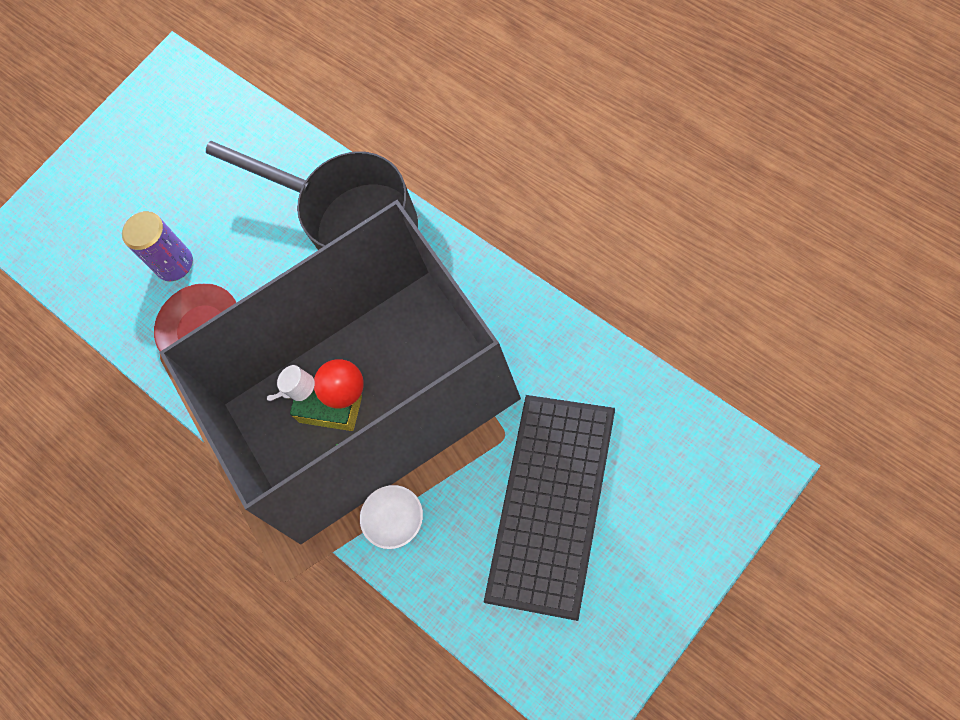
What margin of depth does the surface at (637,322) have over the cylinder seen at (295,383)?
Roughly 0.85 meters farther from the camera.

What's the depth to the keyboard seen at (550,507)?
Approximately 1.50 meters.

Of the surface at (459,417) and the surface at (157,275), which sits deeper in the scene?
That would be the surface at (157,275).

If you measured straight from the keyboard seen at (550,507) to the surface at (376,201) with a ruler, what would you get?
Around 0.58 meters, point to point.

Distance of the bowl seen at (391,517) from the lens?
I'd estimate 1.55 meters.

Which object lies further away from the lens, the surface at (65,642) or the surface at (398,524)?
The surface at (65,642).

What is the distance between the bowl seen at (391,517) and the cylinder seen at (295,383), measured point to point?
Roughly 0.23 meters.

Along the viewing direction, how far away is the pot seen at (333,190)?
1.73 meters.

